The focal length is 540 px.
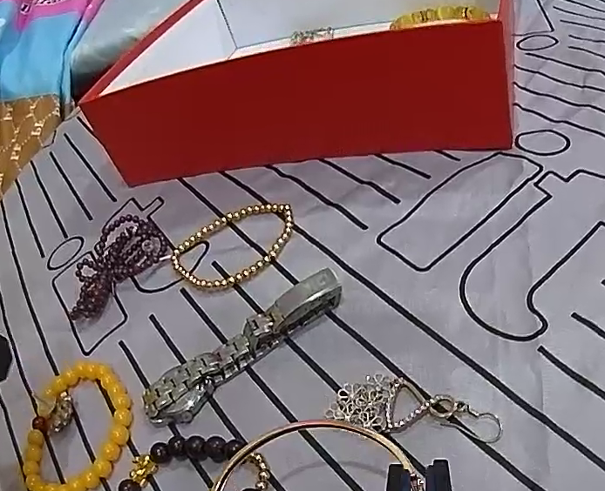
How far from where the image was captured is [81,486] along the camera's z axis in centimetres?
18.9

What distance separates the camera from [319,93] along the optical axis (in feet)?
0.806

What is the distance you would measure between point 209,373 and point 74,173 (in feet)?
0.806

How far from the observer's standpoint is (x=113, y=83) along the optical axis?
31.7 centimetres

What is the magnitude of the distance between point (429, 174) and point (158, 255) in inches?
5.32

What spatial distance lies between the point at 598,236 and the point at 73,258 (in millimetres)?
272

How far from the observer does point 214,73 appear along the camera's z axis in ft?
0.824

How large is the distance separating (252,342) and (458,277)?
0.082 metres

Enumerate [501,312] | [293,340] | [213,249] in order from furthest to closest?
[213,249]
[293,340]
[501,312]

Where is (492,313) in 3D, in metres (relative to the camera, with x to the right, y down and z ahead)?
(0.066, 0.023, 0.180)

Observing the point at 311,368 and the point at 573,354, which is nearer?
the point at 573,354

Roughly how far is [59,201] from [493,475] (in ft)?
1.085

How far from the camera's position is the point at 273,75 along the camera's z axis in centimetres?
24.4

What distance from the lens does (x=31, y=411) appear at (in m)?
0.230

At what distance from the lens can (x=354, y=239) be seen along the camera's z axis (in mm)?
228

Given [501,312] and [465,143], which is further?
[465,143]

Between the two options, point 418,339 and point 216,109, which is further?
point 216,109

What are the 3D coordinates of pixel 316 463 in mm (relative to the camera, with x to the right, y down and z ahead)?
(3, 70, 165)

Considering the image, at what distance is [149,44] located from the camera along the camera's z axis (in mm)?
347

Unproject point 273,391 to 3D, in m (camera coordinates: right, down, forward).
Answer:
(-0.011, 0.052, 0.190)

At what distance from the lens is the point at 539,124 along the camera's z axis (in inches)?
9.67

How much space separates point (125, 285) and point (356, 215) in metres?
0.121

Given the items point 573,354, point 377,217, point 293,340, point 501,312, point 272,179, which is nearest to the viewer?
point 573,354
